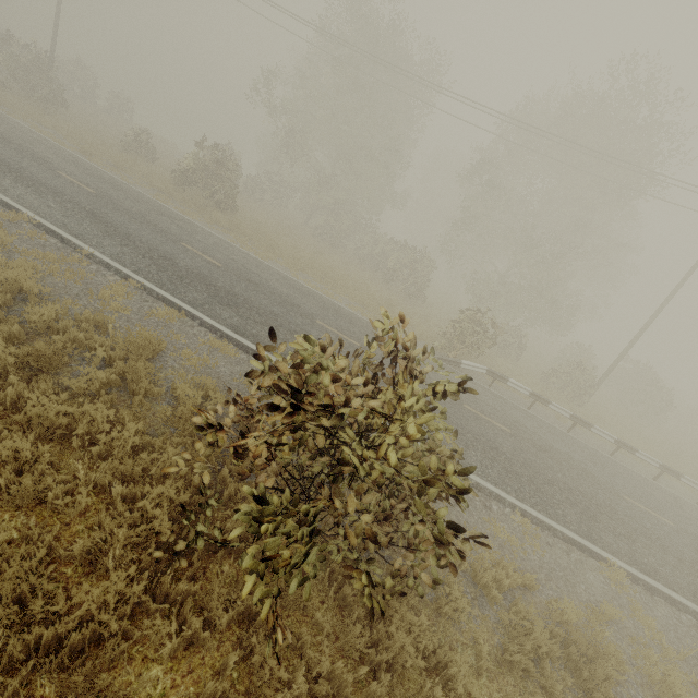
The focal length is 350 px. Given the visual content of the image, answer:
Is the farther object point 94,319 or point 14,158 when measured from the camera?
point 14,158

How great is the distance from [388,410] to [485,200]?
83.7ft

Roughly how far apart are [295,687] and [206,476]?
236 centimetres

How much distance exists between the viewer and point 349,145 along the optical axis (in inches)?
1054

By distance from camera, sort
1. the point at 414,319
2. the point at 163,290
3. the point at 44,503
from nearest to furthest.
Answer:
the point at 44,503 → the point at 163,290 → the point at 414,319

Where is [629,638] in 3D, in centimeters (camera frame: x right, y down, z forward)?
(523, 539, 650)

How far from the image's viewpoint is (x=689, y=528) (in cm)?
1164

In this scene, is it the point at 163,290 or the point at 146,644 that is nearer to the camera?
the point at 146,644

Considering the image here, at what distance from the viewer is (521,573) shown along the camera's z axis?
6719mm

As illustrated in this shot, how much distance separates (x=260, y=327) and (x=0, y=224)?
6.89 metres

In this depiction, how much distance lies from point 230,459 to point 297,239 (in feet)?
65.1

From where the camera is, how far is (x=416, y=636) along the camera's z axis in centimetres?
455

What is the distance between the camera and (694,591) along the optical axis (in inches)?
338

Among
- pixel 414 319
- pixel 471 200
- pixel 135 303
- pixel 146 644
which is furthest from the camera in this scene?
pixel 471 200

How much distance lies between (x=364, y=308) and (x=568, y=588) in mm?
13313

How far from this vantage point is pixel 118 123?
103 feet

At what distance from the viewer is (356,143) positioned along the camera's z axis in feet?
82.5

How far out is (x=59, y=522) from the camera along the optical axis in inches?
153

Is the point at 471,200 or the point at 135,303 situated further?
the point at 471,200

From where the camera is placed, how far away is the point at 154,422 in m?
5.92

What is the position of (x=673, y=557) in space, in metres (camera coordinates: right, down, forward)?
(8.81, 5.67, 9.48)

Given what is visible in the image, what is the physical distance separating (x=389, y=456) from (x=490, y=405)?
37.4 ft
